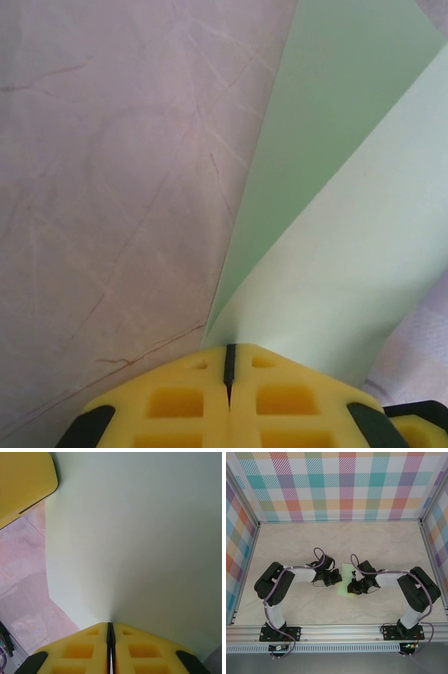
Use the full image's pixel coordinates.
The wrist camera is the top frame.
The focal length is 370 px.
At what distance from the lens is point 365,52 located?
86mm

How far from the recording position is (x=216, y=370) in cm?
7.4

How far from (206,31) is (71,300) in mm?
50

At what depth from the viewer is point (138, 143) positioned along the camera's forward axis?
0.060 meters

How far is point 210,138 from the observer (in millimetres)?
68

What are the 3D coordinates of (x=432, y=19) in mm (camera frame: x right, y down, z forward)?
(58, -57, 100)

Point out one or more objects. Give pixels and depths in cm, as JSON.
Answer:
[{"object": "paper", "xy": [370, 215], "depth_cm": 11.3}]

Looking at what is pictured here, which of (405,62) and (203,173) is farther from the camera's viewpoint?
(405,62)

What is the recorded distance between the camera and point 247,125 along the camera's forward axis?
0.239 feet

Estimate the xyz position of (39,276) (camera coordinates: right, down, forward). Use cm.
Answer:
(-2.9, 0.8, 5.7)

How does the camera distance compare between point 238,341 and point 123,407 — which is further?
point 238,341

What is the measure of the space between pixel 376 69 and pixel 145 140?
0.211 feet

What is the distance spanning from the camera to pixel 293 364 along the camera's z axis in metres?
0.077

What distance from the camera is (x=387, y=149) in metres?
0.106

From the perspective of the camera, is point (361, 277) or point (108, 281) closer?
point (108, 281)

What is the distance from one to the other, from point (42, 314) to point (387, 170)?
0.099m

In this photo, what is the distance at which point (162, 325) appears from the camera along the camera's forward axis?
3.00 inches
